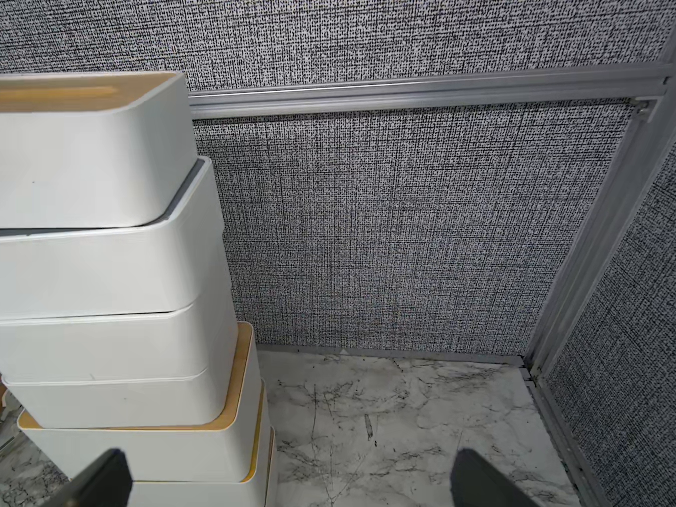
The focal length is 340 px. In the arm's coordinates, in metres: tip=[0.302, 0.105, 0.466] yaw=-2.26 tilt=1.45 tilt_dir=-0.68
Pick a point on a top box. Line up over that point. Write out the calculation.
Top box: pixel (9, 150)
Going straight down, the gripper lands: below the picture
Error right in the picture ≈ -0.145 m
Error up in the picture ≈ 0.128 m
Picture right, in the arm's axes = (cos(yaw), sin(yaw)) = (cos(-2.26), sin(-2.26)) = (-0.636, -0.772)
Picture up, in the arm's axes = (-sin(yaw), cos(yaw)) = (0.772, -0.636)
Move = error right × picture right + error up × picture up = -0.145 × (-0.636, -0.772) + 0.128 × (0.772, -0.636) = (0.191, 0.031) m
New position = tip + move = (0.302, 0.105) + (0.191, 0.031) = (0.493, 0.136) m
Length of the move = √(0.191² + 0.031²) = 0.193 m
Lined up to begin with (within 0.02 m)? 0.193 ≥ 0.02, so no
